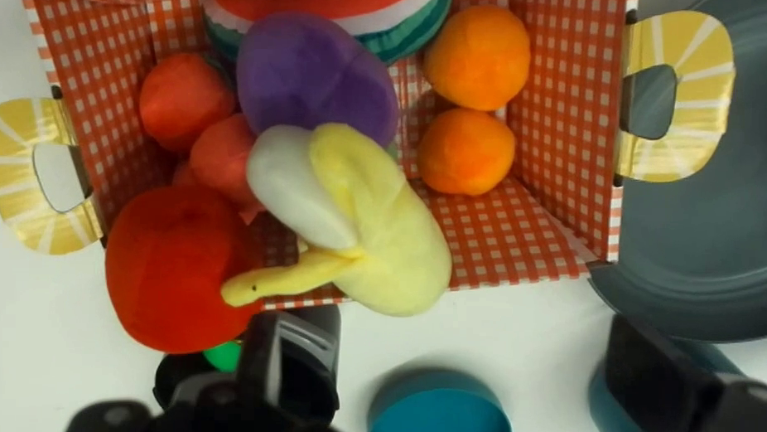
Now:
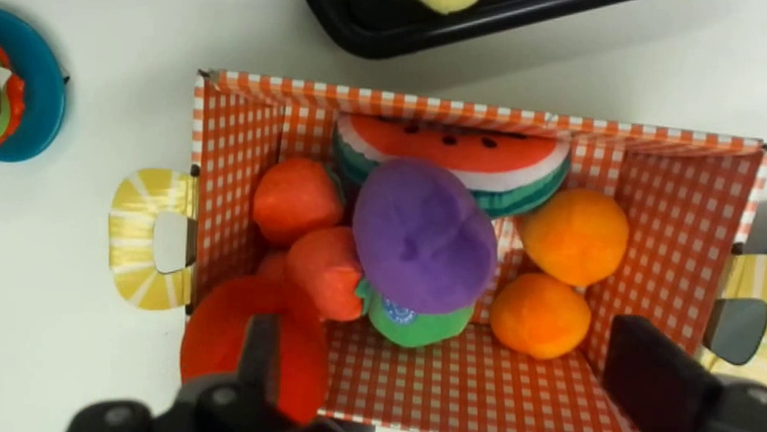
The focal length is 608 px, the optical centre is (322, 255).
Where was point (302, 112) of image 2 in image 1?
[165, 5]
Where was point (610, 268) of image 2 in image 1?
[519, 81]
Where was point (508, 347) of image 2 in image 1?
[443, 193]
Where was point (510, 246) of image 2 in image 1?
[420, 90]
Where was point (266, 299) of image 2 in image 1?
[172, 206]
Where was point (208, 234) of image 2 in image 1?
[97, 158]
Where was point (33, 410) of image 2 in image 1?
[5, 393]
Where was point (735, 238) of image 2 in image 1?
[626, 7]
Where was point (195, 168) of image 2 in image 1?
[56, 90]
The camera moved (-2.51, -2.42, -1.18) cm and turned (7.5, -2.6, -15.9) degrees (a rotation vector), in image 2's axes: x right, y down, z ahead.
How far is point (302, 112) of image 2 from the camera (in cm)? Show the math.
Same point in image 1: (165, 5)
Lens distortion: small
Without the rotation = (165, 5) rotated by (-7.5, 2.6, 15.9) degrees = (260, 67)
Disparity in y = 67 − 112 = -45 px
Pixels from centre = 67 − 255 = -188 px
Depth = (focal length × move down − pixels from centre × move ahead) / disparity = (608 × (-2.42) − (-188) × (-1.18)) / (-45) = (-1471.36 − 221.84) / (-45) = -1693.2 / (-45) = 37.6 cm
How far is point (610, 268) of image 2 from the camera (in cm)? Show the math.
Same point in image 1: (519, 81)
Lens distortion: small
Without the rotation = (519, 81) rotated by (-7.5, 2.6, 15.9) degrees = (574, 225)
Disparity in y = 225 − 268 = -43 px
Pixels from centre = 225 − 255 = -30 px
Depth = (focal length × move down − pixels from centre × move ahead) / disparity = (608 × (-2.42) − (-30) × (-1.18)) / (-43) = (-1471.36 − 35.4) / (-43) = -1506.76 / (-43) = 35.0 cm
